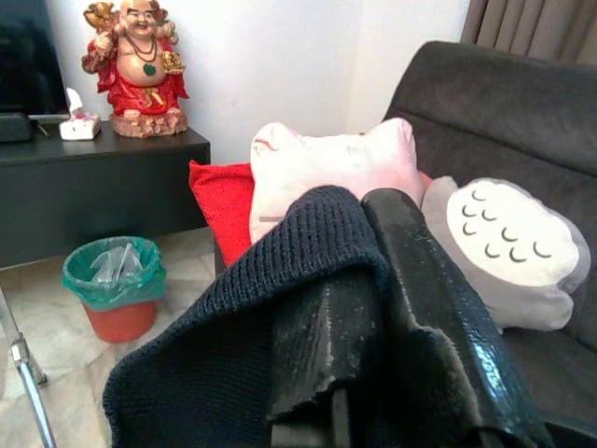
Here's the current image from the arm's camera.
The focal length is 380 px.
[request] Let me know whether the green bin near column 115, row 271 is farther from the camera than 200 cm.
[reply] no
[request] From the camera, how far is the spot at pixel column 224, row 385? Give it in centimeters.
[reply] around 8.0 cm
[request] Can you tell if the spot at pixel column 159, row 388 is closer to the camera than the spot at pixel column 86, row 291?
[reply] yes
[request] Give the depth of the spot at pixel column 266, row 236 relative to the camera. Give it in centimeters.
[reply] around 7.2 cm
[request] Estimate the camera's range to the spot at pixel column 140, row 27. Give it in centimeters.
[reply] around 120.2 cm
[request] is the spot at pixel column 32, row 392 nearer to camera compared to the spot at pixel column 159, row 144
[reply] yes
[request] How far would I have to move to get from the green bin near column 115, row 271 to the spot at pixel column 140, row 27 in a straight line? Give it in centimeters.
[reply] around 76.8 cm
